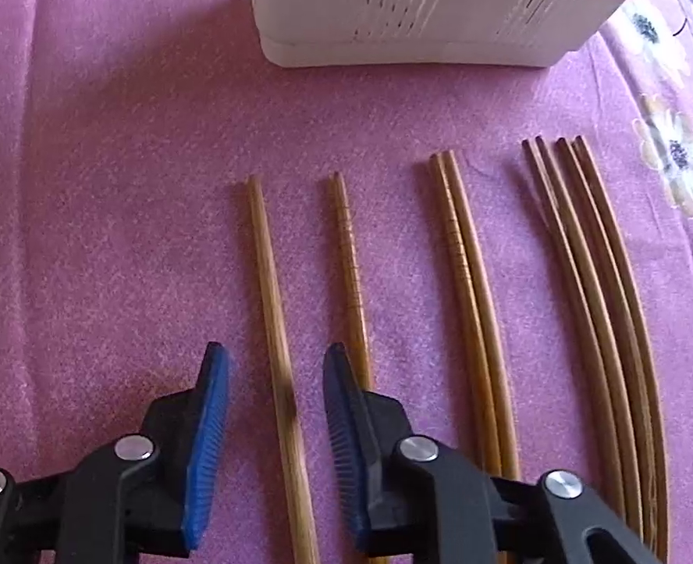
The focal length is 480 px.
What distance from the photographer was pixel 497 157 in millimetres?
169

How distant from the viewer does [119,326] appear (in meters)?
0.13

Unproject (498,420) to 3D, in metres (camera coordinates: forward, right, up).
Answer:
(0.146, 0.050, -0.045)

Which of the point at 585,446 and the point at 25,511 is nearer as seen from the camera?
the point at 25,511

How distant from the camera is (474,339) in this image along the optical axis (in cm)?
14.9

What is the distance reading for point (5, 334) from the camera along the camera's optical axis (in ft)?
0.40

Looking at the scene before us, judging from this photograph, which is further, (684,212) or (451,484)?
(684,212)

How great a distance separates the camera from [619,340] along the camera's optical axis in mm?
165

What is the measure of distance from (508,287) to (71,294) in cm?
14.2

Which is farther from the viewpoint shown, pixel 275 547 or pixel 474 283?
pixel 474 283

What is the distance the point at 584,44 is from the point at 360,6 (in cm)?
13.8

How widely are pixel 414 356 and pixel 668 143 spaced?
0.575 feet

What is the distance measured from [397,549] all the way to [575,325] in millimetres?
119

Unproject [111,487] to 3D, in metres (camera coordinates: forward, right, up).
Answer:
(0.064, -0.035, -0.033)

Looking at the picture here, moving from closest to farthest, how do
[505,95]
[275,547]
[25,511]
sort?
1. [25,511]
2. [275,547]
3. [505,95]

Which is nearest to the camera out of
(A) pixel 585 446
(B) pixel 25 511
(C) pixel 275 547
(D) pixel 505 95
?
(B) pixel 25 511

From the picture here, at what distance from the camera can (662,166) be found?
19.1cm

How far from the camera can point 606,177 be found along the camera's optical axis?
18.0 cm

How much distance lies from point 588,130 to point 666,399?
0.389 feet

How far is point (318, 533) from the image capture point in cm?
13.1

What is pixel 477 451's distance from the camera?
14.6 centimetres

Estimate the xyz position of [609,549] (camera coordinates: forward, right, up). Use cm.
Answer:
(6.0, 4.4, -4.3)

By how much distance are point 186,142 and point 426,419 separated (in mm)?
117
